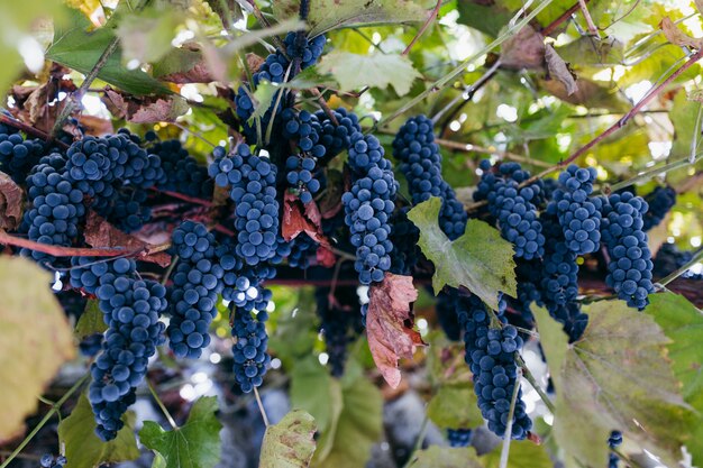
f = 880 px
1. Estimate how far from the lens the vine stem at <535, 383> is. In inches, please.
30 inches
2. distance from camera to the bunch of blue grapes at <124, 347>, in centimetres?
69 centimetres
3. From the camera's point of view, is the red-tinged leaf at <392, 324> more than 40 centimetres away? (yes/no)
yes
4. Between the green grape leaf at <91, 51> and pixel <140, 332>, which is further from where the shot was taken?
the green grape leaf at <91, 51>
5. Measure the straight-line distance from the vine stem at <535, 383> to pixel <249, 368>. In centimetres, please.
25 centimetres
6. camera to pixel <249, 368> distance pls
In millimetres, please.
778 millimetres
